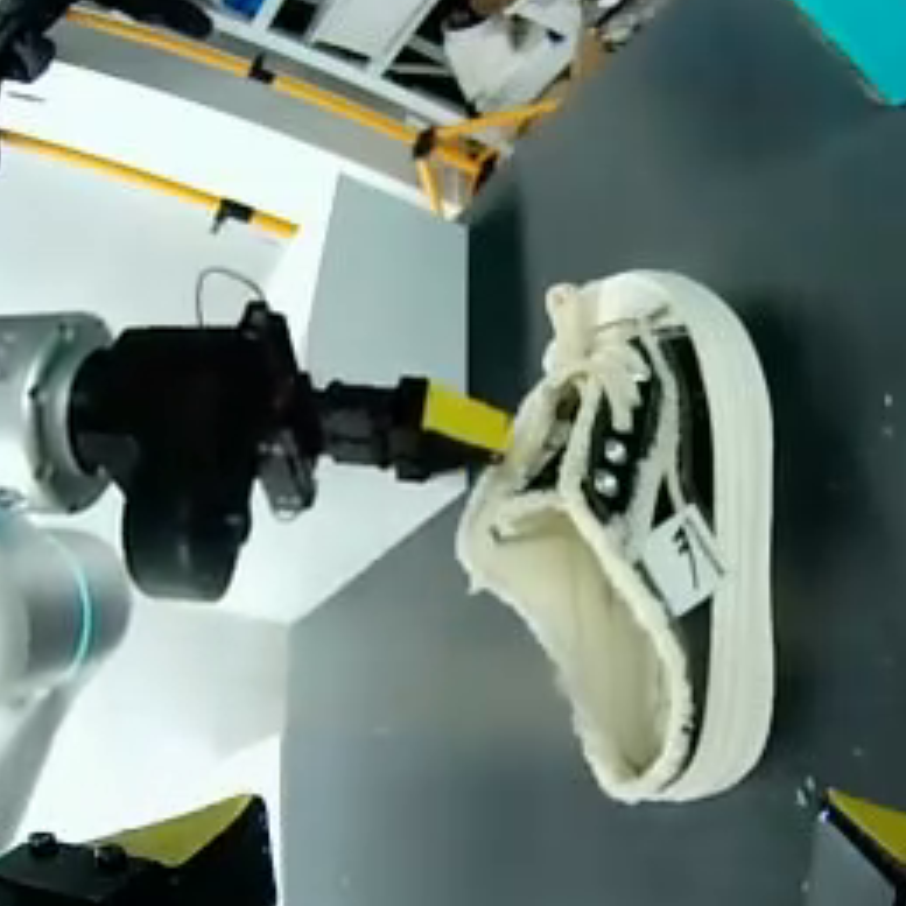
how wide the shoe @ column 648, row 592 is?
137 millimetres
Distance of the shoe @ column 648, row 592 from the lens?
279 millimetres
